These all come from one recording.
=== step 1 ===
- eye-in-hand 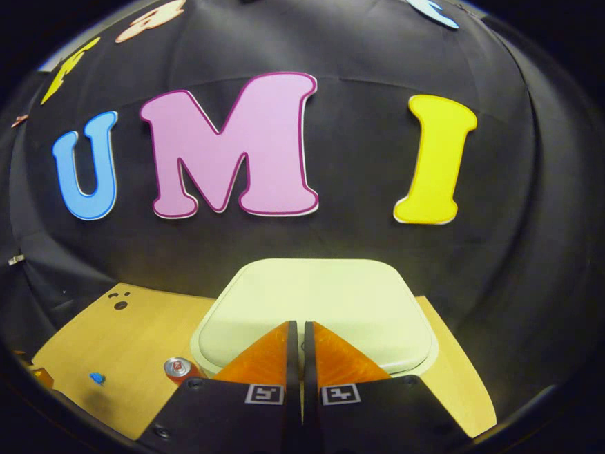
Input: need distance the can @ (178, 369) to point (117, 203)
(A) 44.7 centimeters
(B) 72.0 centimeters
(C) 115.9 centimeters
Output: (A)
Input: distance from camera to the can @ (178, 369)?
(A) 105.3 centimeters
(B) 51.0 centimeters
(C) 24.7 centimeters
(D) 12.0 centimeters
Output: (C)
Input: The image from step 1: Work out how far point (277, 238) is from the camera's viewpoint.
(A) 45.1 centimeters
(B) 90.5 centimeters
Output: (A)
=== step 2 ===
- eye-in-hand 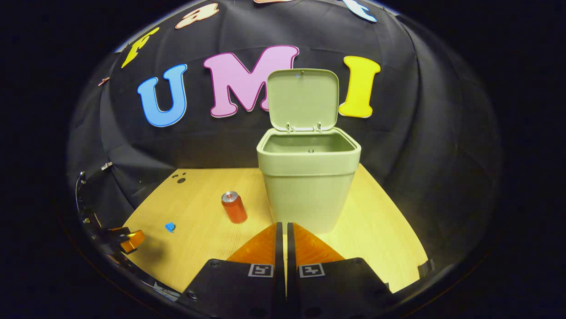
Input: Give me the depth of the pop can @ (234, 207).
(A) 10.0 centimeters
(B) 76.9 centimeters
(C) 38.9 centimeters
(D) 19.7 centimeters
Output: (C)
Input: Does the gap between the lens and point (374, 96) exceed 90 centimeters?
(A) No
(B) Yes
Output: (A)
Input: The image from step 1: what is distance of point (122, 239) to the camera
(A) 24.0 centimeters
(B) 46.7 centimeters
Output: (B)
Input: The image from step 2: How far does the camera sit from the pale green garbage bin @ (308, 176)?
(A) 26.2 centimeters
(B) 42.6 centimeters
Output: (A)
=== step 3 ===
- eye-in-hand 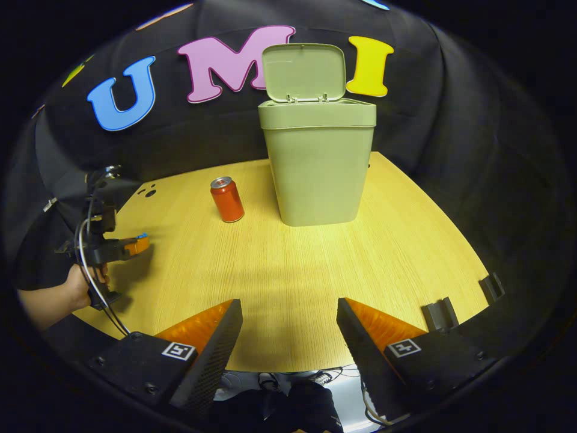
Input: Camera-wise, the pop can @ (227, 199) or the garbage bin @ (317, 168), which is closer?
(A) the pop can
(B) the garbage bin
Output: (B)
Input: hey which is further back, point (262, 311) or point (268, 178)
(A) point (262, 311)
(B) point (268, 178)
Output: (B)
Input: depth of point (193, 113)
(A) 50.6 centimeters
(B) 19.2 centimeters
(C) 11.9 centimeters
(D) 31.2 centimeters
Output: (A)
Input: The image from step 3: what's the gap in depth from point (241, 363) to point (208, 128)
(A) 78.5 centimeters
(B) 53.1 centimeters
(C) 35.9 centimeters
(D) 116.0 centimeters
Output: (C)
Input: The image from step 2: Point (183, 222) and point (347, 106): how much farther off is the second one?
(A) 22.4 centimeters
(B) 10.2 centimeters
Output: (B)
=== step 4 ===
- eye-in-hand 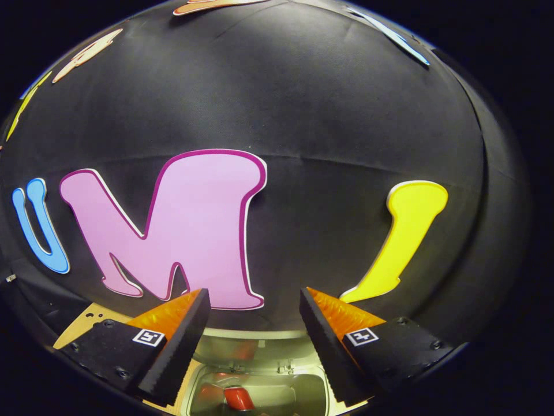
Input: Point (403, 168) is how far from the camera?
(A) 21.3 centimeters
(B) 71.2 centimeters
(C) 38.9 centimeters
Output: (A)
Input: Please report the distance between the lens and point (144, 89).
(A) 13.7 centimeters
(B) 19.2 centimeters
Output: (A)
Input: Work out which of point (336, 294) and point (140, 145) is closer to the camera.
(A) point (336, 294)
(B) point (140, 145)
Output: (B)
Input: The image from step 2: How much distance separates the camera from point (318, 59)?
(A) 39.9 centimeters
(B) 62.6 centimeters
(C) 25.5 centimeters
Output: (A)
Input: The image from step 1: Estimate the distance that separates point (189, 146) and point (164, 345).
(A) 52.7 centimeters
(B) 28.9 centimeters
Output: (A)
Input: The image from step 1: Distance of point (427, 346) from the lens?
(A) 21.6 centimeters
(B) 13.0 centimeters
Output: (B)
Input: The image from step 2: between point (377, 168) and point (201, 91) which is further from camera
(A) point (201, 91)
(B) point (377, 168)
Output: (B)
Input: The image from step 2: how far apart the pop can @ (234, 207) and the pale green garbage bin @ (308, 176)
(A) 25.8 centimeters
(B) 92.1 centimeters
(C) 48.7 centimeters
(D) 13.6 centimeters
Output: (A)
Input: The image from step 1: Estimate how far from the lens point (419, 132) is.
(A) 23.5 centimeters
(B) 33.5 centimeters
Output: (B)
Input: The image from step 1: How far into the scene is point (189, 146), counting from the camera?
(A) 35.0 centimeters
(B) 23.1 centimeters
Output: (A)
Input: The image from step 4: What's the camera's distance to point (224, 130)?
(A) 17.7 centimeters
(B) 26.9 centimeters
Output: (A)
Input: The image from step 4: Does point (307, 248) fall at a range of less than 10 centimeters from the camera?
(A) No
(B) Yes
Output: (A)
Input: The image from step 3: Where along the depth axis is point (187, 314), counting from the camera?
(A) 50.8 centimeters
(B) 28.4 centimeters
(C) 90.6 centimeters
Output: (B)
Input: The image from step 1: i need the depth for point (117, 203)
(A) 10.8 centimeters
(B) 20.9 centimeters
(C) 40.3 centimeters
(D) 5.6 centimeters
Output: (C)
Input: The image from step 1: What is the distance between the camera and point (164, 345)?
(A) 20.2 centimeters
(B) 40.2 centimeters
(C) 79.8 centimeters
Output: (B)
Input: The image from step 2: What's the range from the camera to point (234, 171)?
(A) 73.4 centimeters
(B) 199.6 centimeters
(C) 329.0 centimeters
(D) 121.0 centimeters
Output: (A)
